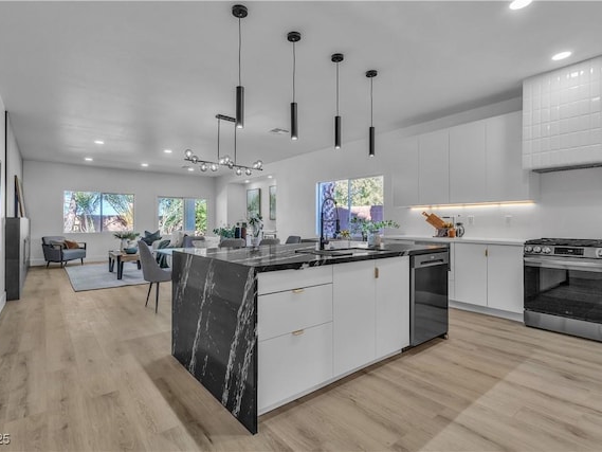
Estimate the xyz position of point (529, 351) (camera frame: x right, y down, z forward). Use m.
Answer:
(1.97, 1.09, 2.93)

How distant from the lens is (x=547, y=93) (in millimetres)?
3507

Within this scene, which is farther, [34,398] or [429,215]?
[429,215]

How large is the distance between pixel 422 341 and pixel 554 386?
904 mm

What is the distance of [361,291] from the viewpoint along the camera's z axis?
7.74 ft

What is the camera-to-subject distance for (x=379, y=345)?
2528 millimetres

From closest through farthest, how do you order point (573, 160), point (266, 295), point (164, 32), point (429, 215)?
point (266, 295) < point (164, 32) < point (573, 160) < point (429, 215)

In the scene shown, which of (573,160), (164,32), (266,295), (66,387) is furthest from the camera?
(573,160)

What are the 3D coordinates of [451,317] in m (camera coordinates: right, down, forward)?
(1.77, 1.08, 3.97)

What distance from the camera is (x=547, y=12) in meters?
2.51

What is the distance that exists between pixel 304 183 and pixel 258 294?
588 centimetres

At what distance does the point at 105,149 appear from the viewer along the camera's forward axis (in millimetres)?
6910

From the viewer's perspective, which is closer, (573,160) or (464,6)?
(464,6)

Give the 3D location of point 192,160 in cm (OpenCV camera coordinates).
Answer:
(-165, -99, 493)

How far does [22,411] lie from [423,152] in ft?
16.1

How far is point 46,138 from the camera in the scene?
599 centimetres

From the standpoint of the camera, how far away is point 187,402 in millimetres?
2027

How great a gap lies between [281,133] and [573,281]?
4396 mm

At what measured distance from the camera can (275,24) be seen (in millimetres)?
2589

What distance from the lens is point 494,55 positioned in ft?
10.3

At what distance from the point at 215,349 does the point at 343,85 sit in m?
3.10

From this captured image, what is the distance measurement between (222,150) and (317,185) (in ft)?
7.07
